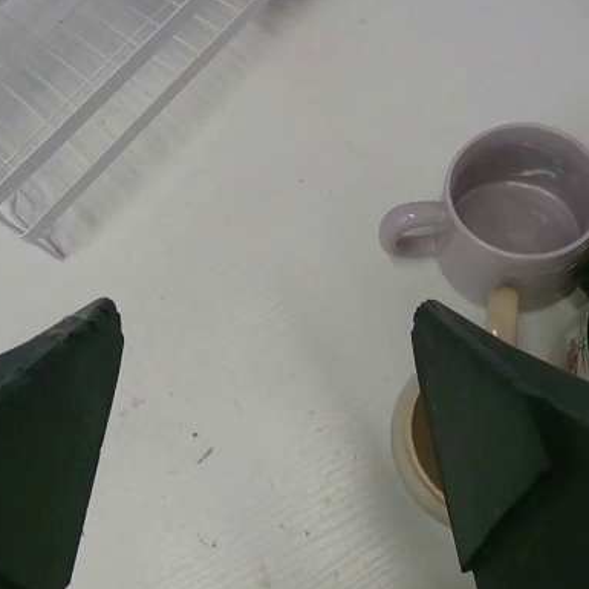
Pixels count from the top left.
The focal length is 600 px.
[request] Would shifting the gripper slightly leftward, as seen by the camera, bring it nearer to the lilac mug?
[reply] no
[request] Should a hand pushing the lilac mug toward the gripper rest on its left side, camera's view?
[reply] no
